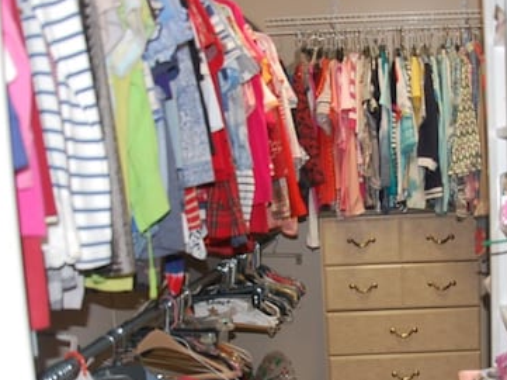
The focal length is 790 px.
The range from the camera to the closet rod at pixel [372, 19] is 14.2 feet.
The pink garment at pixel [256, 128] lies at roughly 9.7 feet from the camera.
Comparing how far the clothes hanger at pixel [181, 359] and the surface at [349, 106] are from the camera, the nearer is the clothes hanger at pixel [181, 359].
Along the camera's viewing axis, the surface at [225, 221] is 9.1 feet out.
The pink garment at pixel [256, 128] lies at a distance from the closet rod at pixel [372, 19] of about 5.5 feet.
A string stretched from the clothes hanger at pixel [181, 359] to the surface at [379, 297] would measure 4.3 feet.
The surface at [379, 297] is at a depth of 13.8 feet.
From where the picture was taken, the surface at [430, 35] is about 14.3 feet away.
